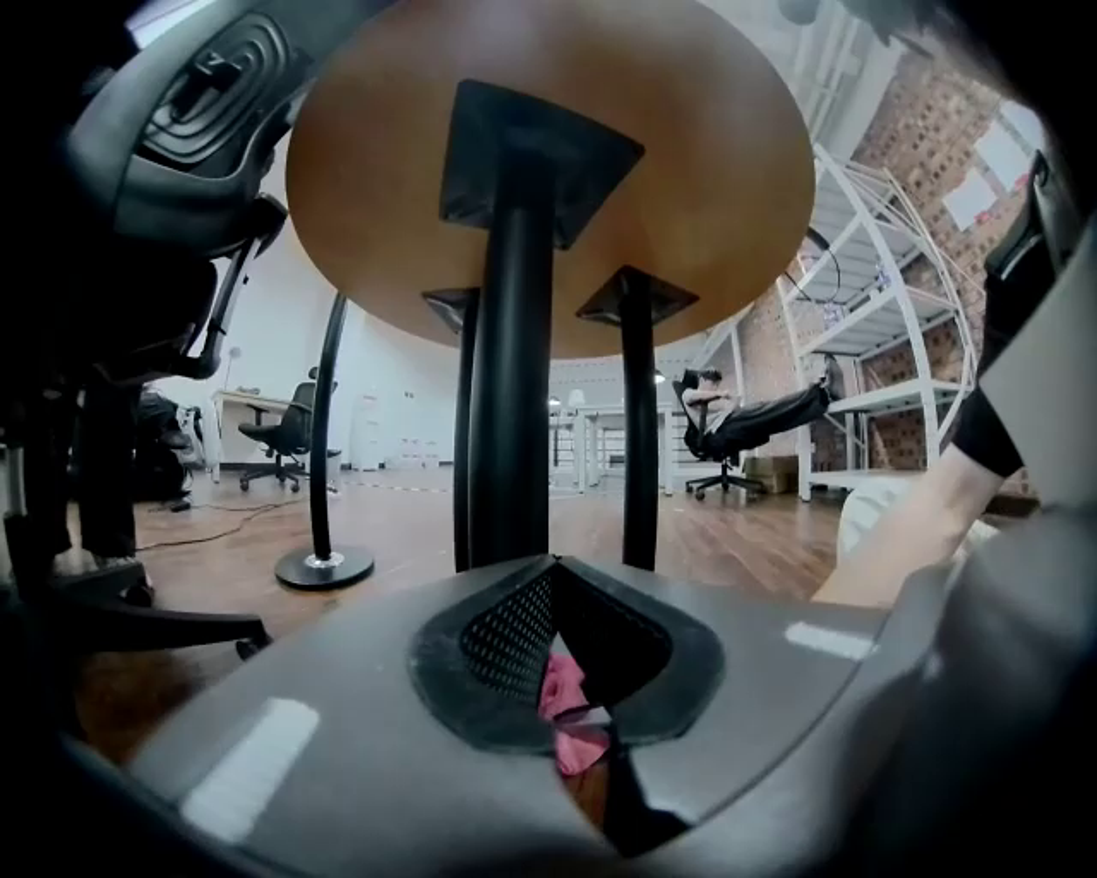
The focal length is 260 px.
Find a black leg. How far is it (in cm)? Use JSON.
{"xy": [508, 427], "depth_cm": 21.2}
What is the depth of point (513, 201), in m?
0.23
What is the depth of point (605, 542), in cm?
97.8
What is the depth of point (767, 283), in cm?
42.2
